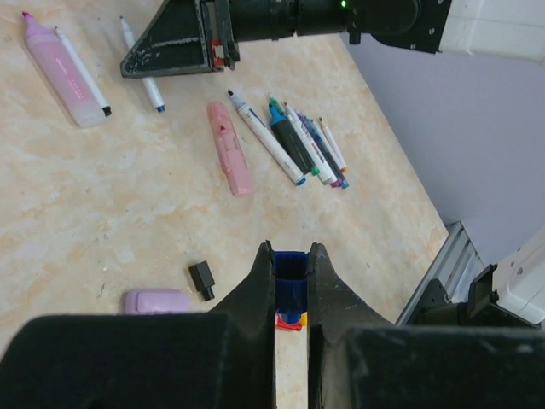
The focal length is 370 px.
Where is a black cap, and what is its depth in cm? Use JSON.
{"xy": [202, 279], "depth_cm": 31.4}
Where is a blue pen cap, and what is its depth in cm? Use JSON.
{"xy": [290, 283], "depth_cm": 12.2}
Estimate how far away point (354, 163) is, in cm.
57.1
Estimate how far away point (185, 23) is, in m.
0.31
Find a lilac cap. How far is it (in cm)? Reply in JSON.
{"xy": [154, 300], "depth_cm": 27.6}
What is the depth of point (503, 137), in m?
0.67
